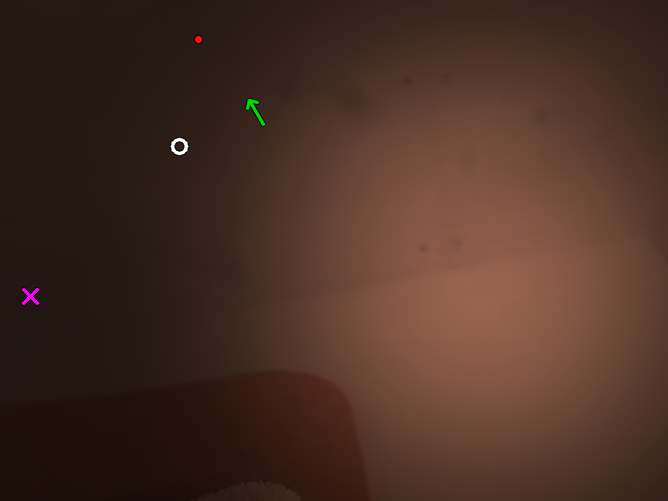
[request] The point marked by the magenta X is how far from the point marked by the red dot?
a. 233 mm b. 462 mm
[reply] a. 233 mm
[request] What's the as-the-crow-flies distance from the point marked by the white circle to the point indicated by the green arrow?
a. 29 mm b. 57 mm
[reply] b. 57 mm
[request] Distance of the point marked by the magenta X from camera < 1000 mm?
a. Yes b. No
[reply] a. Yes
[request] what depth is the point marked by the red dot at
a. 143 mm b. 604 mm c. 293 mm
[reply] b. 604 mm
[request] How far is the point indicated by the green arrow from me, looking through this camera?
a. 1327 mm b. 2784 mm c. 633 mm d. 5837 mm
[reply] c. 633 mm
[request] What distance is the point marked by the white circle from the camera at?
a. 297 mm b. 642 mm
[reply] b. 642 mm
